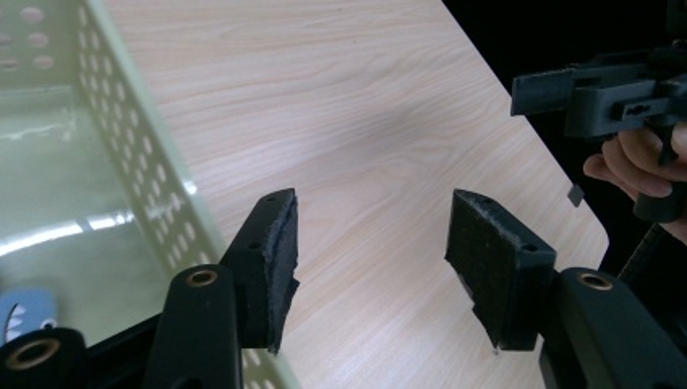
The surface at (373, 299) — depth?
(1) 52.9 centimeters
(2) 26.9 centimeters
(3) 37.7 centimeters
(2)
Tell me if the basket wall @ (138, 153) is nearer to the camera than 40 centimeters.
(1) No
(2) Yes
(2)
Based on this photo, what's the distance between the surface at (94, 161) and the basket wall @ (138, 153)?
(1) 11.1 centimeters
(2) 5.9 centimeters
(2)
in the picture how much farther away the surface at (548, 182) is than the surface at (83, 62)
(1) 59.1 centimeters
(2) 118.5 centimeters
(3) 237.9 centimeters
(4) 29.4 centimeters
(4)
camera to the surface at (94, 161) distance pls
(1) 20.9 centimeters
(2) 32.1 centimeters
(1)
